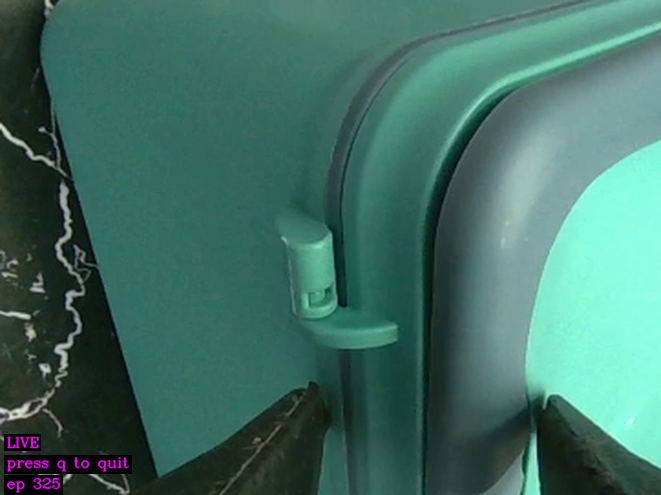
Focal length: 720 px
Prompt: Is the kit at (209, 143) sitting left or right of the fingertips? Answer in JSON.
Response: {"value": "left"}

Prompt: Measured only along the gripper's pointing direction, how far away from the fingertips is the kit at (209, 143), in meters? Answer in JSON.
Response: {"value_m": 0.043}

